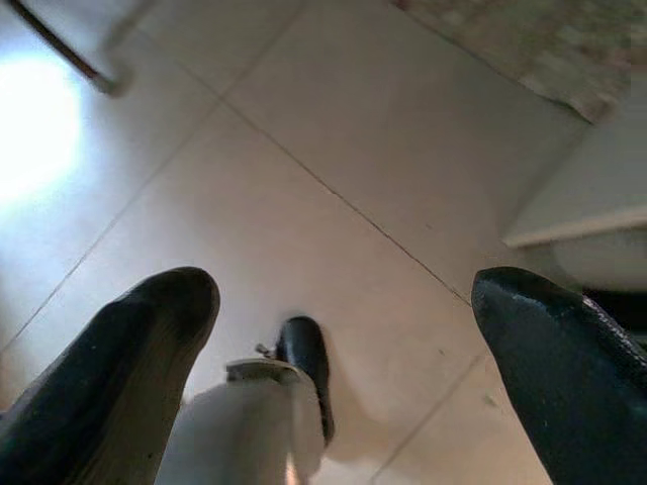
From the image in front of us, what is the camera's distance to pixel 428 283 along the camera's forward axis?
62.8 cm

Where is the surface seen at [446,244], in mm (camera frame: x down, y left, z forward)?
(9, -189, 632)

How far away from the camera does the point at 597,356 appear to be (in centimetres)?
6.2

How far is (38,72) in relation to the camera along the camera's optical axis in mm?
727

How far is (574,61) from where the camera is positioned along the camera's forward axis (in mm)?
648

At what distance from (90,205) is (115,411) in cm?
73.4

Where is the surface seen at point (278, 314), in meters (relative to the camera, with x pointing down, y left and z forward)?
(0.120, 0.071, 0.640)

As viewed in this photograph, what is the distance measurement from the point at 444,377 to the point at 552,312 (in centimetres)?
59.3

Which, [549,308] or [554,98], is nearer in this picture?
[549,308]

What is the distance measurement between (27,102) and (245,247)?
0.481 metres

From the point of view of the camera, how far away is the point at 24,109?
722mm

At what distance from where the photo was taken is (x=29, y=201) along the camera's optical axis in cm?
70.1

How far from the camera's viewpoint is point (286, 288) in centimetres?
64.3

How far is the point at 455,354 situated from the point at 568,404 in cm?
58.7

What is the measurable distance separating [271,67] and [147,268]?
39.5 cm

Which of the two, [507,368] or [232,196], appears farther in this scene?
[232,196]

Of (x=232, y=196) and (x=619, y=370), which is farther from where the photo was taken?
(x=232, y=196)

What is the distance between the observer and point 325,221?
25.60 inches

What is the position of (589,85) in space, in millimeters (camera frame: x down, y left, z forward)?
(-242, -420, 641)

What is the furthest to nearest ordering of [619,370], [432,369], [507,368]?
[432,369], [507,368], [619,370]

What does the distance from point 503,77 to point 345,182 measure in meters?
0.310

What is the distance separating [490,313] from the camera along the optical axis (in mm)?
92

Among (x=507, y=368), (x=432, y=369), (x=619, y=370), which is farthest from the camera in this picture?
(x=432, y=369)
